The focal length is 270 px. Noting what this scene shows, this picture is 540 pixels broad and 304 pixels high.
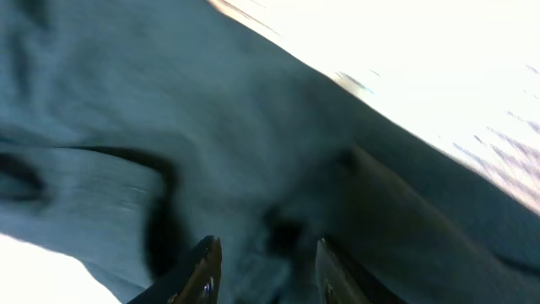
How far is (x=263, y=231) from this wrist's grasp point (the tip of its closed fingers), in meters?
0.048

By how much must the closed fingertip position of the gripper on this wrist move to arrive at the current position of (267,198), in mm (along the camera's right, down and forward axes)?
(0, -11, 46)

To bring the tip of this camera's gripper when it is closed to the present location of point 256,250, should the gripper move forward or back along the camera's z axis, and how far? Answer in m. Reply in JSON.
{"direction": "forward", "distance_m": 0.048}

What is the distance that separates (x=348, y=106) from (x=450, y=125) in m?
0.045

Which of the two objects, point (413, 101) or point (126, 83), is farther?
point (126, 83)

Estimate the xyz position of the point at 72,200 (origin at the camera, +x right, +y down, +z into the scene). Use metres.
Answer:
(-0.119, 0.030, 0.165)

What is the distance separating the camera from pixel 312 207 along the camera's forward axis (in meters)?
0.137

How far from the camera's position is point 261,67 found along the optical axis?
137 mm

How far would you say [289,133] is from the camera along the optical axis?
13.6 centimetres

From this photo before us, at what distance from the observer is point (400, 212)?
0.422 feet

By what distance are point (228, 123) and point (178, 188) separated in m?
0.048

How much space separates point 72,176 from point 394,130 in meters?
0.184

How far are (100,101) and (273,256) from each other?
13.2 centimetres

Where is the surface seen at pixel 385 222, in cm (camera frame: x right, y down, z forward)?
(5.6, 3.4, 13.1)

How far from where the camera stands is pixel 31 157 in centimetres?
17.4

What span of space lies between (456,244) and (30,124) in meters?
0.247

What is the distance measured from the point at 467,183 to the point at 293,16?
11.1 cm

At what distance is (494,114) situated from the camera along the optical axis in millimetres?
116

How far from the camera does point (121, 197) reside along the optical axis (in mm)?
159

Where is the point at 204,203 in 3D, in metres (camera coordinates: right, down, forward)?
(-0.035, 0.029, 0.151)

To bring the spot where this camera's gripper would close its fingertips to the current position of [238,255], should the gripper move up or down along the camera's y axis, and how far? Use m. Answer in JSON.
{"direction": "down", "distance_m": 0.021}

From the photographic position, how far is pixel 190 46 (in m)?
0.145

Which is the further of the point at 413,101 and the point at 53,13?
the point at 53,13

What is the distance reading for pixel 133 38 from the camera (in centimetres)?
15.2
